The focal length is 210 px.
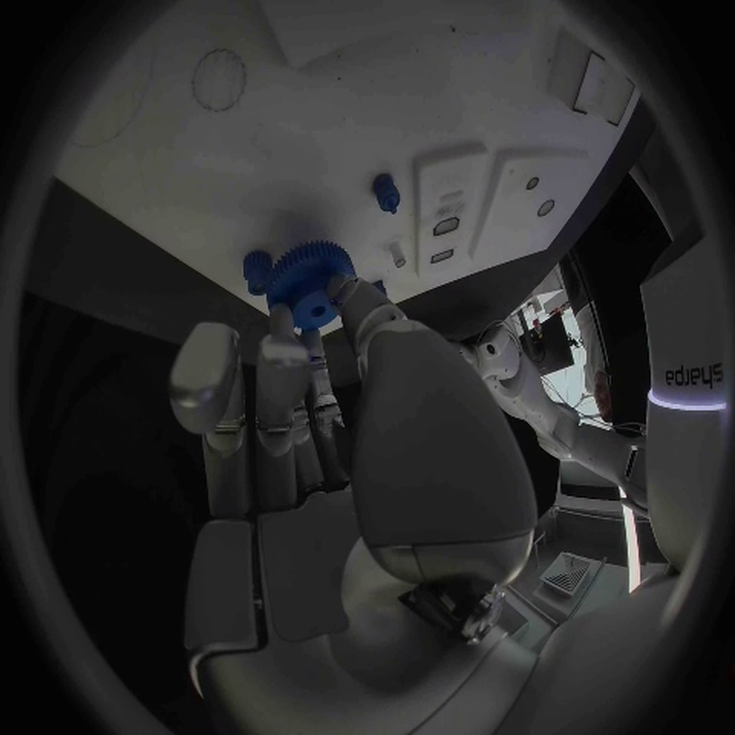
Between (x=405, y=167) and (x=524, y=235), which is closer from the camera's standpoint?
(x=405, y=167)

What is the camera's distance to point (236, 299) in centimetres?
16.6

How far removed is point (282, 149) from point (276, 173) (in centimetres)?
1.2

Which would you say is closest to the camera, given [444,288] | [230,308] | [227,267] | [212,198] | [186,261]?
[212,198]

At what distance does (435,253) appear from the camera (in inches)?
7.05

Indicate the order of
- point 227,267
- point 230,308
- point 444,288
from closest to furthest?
1. point 227,267
2. point 230,308
3. point 444,288

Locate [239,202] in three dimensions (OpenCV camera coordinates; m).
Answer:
(-0.070, -0.075, 0.090)

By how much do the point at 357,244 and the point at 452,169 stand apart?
85 mm

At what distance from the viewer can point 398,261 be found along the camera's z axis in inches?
6.46

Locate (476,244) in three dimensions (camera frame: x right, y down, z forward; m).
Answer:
(0.116, -0.100, 0.177)

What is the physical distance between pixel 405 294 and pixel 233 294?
196mm

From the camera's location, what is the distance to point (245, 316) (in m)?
0.19

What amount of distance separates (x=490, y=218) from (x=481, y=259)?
76 millimetres

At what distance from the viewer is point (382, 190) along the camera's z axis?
10.7 cm

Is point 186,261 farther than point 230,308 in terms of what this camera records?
No

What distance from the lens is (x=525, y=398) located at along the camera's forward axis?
0.35 m

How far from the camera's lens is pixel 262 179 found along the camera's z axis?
0.09 metres

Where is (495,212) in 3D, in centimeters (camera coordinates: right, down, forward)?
(11.8, -11.1, 14.1)

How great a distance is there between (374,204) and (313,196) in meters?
0.04

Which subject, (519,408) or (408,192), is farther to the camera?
(519,408)

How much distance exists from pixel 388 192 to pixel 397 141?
2.5 centimetres

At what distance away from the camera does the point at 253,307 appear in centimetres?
17.8

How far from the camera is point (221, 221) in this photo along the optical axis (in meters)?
0.09
